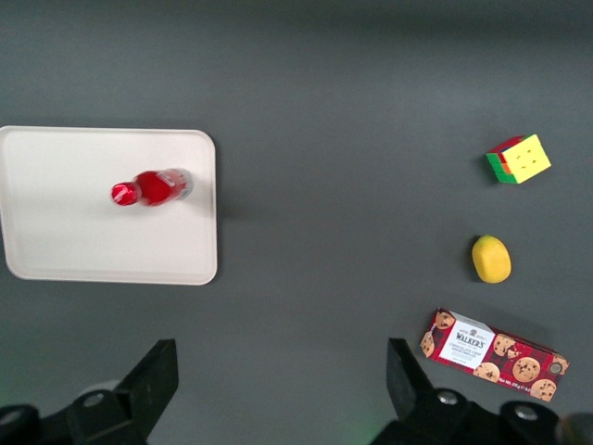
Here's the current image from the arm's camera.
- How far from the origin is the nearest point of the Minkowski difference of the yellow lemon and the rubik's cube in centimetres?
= 9
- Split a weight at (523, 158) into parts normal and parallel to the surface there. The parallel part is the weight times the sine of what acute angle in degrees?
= 5
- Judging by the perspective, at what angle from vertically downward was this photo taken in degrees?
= 10
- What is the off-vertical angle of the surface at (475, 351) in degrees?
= 89
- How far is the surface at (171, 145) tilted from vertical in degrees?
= 89
